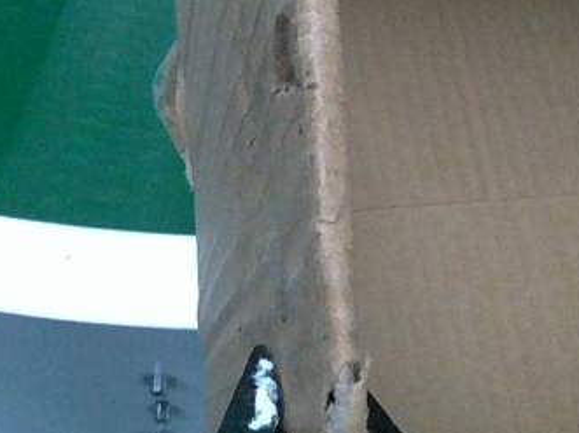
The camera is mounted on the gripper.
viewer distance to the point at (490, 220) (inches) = 11.6
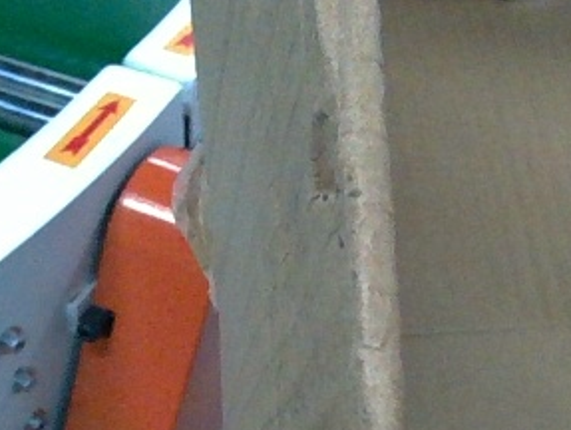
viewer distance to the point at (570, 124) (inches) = 13.2
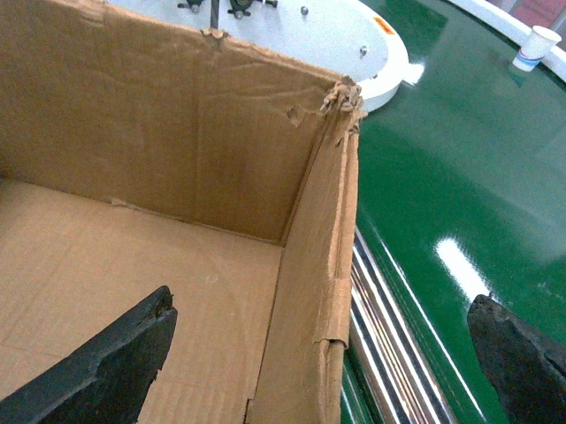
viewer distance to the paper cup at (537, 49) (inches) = 35.4
